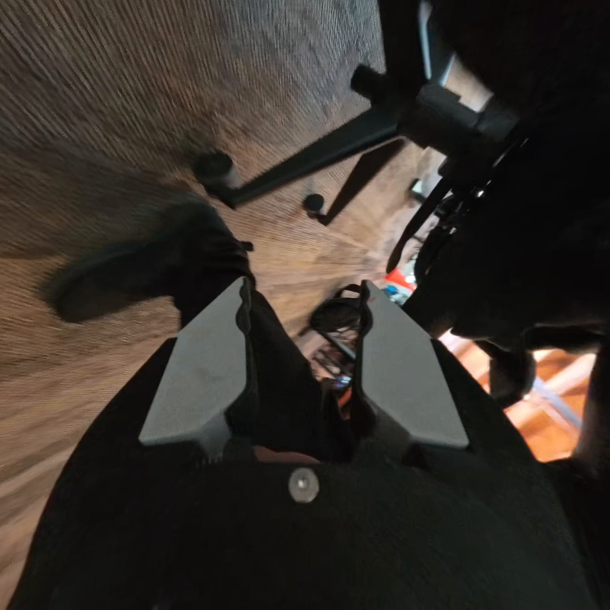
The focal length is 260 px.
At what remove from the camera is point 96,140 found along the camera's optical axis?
0.302m

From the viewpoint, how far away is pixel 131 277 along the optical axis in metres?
0.406

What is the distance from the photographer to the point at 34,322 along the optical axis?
391 mm

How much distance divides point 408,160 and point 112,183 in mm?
1301

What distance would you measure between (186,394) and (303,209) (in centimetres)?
78.9

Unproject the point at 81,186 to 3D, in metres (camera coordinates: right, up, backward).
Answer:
(-0.278, 0.148, -0.322)

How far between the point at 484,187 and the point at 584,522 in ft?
1.068

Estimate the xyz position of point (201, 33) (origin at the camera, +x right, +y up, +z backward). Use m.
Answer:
(-0.124, 0.325, -0.308)

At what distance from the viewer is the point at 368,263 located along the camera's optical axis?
2.430 meters

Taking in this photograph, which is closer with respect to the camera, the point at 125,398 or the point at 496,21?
the point at 125,398

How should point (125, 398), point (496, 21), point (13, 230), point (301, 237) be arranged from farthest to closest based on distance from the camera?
point (301, 237)
point (13, 230)
point (496, 21)
point (125, 398)

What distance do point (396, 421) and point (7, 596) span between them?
6.156ft

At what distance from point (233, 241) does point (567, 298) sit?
1.351 ft

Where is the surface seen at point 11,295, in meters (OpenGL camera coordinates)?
(-0.390, 0.013, -0.344)

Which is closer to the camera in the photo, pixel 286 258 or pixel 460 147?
pixel 460 147

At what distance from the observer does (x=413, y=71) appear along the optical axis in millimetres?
369

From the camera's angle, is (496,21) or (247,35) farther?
(247,35)

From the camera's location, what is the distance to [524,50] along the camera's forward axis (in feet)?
0.635

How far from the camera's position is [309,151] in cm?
42.9

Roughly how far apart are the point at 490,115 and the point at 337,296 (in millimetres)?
1856

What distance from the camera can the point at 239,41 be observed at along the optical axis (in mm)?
345

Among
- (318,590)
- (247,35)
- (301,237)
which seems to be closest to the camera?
(318,590)

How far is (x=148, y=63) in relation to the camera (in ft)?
0.953
